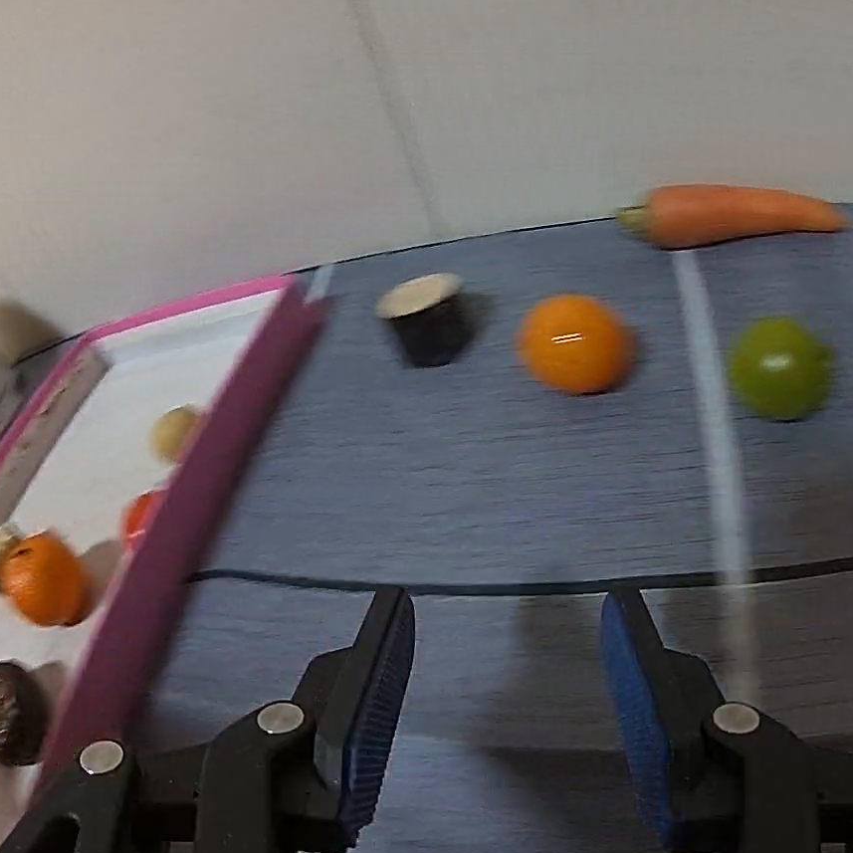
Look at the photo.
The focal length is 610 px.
the dark cut cylinder at pixel x=428, y=312 how wide
Give it in metres.
0.032 meters
What's the z-distance of the green fruit from the camera? Give it in metres.
0.173 meters
In this picture, how far from the camera is the dark cut cylinder at pixel x=428, y=312? Give it in metres.
0.238 meters
What is the depth value of the pink-rimmed tray? Give it in metres.
0.291 meters
